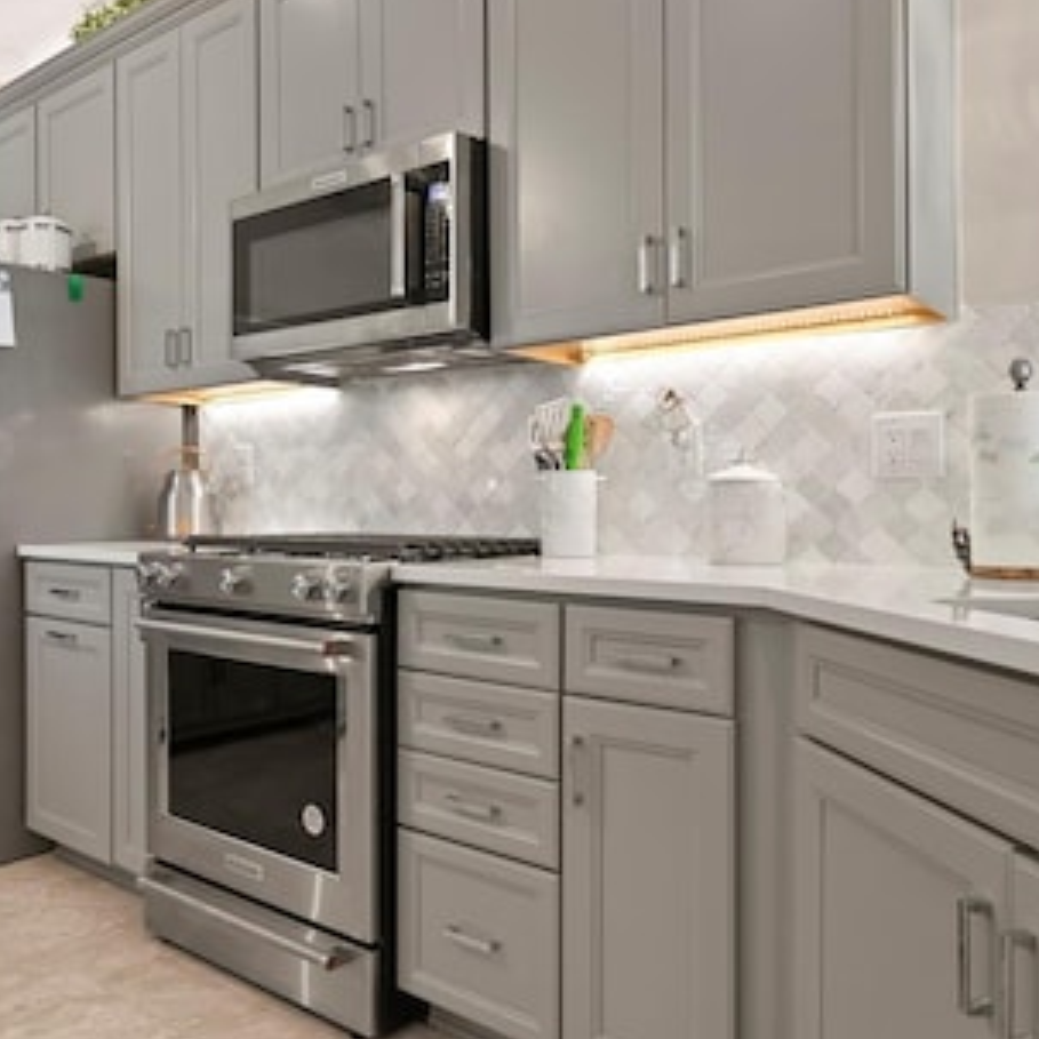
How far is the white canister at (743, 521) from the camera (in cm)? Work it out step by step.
Edge pixels: (747, 463), (747, 566)
Physical span ≈ 20.2 cm
Span in pixels = 566 − 463 = 103 px
Focal length ≈ 1040 px
Depth = focal length × physical span / span in pixels = 1040 × 20.2 / 103 = 204.0 cm
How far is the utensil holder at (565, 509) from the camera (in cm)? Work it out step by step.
Edge pixels: (569, 469), (569, 559)
Physical span ≈ 20.1 cm
Span in pixels = 559 − 469 = 90 px
Depth = focal length × physical span / span in pixels = 1040 × 20.1 / 90 = 232.3 cm
